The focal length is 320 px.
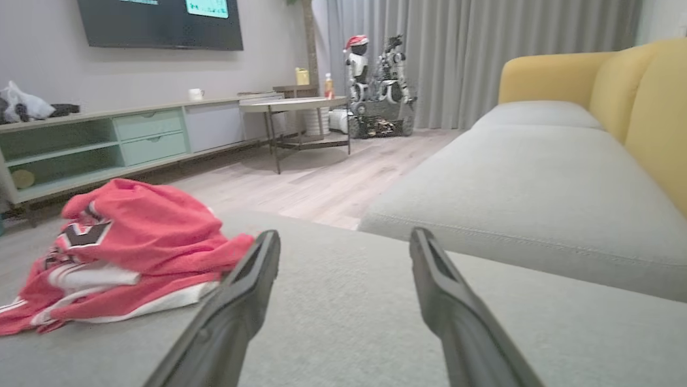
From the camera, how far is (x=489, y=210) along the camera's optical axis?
22.07 inches

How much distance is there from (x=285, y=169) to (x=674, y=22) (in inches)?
96.89

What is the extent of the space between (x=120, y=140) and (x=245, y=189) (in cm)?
77.1

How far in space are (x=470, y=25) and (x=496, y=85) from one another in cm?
63.7

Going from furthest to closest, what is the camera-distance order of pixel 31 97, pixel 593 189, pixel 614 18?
pixel 614 18
pixel 31 97
pixel 593 189

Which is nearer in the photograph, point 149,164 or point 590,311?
point 590,311

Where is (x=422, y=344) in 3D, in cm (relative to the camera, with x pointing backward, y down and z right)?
(-24.2, 11.6, 6.1)

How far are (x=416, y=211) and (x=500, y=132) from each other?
74.1cm

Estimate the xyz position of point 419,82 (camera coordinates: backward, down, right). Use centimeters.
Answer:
(-366.1, -122.5, 84.4)

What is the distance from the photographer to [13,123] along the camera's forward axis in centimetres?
148.7

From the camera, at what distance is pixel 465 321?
0.07 meters

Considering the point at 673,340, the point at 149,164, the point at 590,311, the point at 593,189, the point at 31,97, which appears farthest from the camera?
the point at 149,164

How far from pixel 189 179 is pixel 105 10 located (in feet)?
3.61

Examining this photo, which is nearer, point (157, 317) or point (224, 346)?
point (224, 346)

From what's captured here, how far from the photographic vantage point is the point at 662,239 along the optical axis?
0.45 metres

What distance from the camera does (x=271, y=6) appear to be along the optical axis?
10.416 ft

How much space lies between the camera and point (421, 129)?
3696 mm

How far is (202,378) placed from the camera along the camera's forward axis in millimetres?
62

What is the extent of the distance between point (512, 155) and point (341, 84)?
136.99 inches

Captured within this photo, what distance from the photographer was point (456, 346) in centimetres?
6.9

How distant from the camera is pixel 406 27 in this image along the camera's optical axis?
357.9cm

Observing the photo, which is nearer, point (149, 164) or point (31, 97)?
point (31, 97)

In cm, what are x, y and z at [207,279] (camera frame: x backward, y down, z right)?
(-32.4, 8.8, -14.0)
